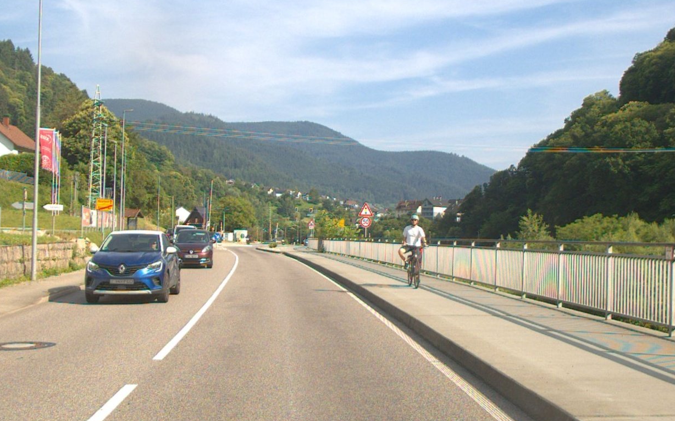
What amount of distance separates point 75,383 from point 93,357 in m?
1.85

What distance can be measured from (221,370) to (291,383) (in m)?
1.16

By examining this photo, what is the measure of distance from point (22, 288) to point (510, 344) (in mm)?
14812

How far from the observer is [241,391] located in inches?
338

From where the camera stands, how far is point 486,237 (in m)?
22.5

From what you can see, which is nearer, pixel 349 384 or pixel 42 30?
pixel 349 384

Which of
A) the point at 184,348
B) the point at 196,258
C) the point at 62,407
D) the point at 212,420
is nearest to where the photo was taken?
the point at 212,420

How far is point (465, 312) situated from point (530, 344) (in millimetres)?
4566

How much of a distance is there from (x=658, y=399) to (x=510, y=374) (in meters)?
1.66

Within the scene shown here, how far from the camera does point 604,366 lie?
917 centimetres

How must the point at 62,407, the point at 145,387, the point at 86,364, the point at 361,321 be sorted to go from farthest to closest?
the point at 361,321 > the point at 86,364 > the point at 145,387 > the point at 62,407

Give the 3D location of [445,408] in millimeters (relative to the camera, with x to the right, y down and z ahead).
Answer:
(956, 1675, 7874)

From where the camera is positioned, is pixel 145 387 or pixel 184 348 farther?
pixel 184 348

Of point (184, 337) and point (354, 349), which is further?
point (184, 337)

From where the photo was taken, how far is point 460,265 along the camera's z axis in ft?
83.7

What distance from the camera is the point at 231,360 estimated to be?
10.9m

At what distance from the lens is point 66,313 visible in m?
17.0

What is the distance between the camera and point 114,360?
10673mm

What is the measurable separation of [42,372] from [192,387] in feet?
6.77

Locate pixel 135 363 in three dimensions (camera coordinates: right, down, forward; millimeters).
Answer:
(-2391, 1725, 10410)

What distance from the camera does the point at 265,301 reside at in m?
20.1

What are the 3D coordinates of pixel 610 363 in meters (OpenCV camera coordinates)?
(2.84, 1.52, 9.28)

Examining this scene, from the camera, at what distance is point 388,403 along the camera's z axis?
8.05m
